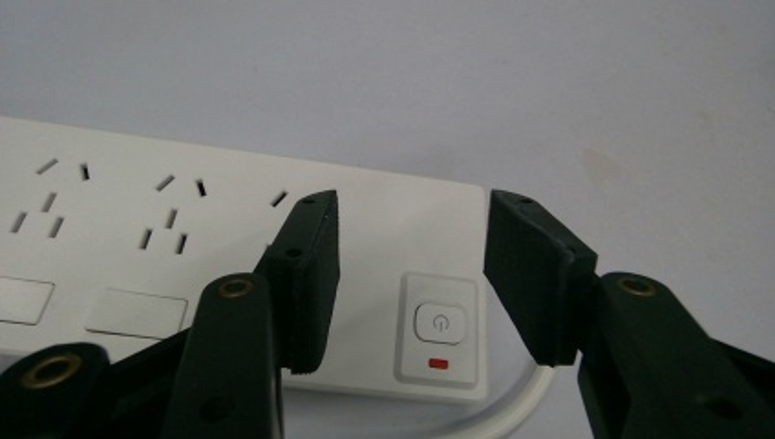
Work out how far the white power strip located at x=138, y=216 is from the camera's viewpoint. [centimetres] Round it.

15 centimetres

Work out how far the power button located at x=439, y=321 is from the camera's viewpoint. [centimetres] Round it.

14 centimetres

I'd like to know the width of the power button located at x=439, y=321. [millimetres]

13 millimetres

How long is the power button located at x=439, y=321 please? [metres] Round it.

0.02 metres

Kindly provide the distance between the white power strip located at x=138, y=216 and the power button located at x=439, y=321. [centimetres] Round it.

12 centimetres

